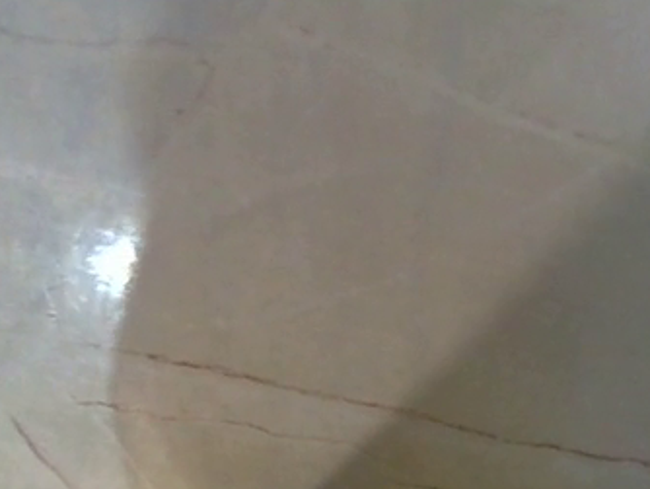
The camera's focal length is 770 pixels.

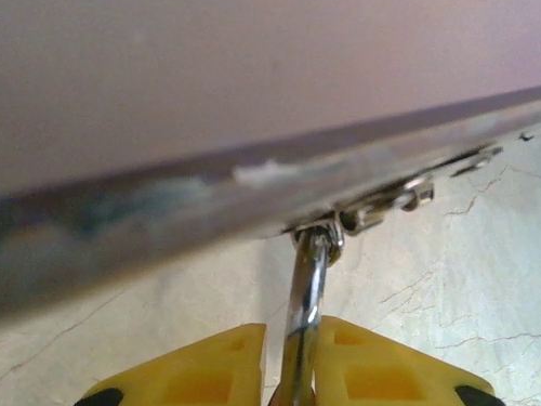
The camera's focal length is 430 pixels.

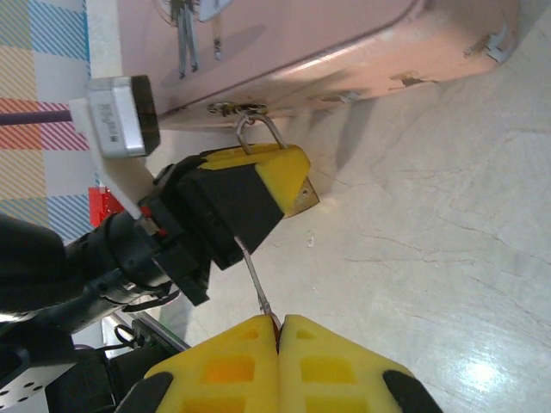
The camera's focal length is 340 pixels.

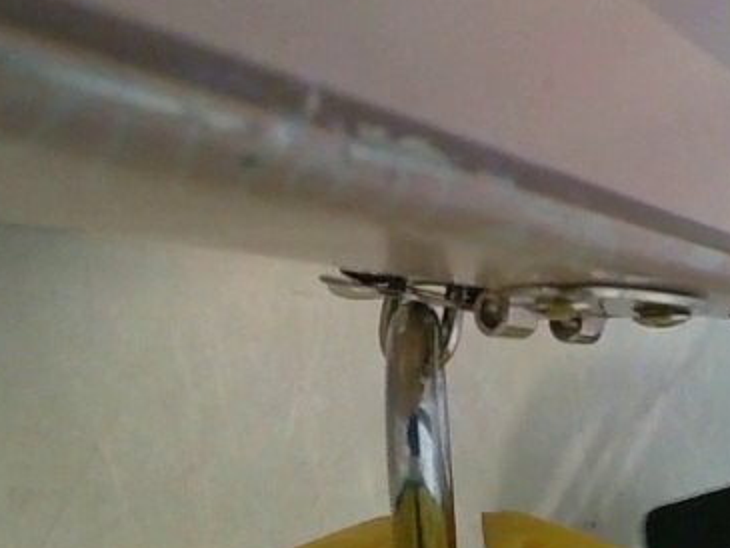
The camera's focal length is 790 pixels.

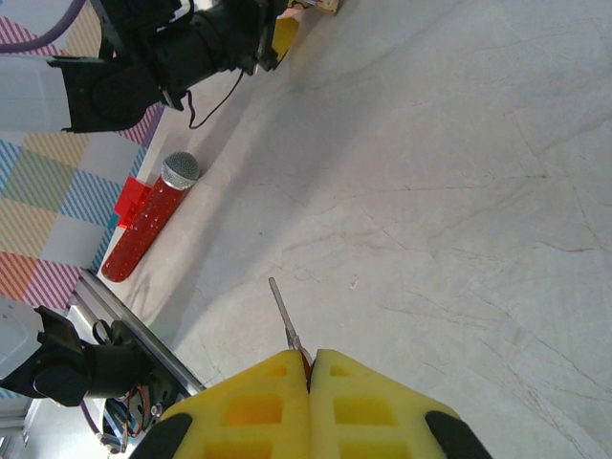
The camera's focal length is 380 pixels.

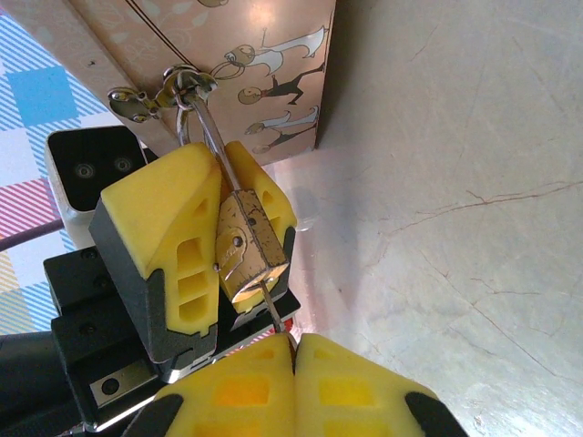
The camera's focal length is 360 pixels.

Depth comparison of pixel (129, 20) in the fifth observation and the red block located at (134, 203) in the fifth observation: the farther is the red block located at (134, 203) in the fifth observation.
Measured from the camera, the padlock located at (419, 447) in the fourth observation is 6.5 cm away.
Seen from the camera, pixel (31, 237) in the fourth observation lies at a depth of 10.6 cm.
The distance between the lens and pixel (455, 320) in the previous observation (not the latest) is 25.9 cm.
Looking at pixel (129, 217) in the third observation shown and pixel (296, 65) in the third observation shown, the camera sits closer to pixel (296, 65) in the third observation shown.
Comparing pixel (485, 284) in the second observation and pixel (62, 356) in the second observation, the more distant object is pixel (485, 284) in the second observation.
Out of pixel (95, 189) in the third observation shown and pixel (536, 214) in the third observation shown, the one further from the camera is pixel (95, 189) in the third observation shown.
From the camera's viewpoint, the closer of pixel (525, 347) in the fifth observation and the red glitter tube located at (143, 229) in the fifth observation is pixel (525, 347) in the fifth observation.
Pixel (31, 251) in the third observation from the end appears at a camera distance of 10.6 cm.
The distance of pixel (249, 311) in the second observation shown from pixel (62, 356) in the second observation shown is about 4.6 cm.
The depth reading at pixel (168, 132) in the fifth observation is 64.4 cm.
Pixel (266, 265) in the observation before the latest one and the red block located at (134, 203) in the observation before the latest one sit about 29.5 cm from each other.
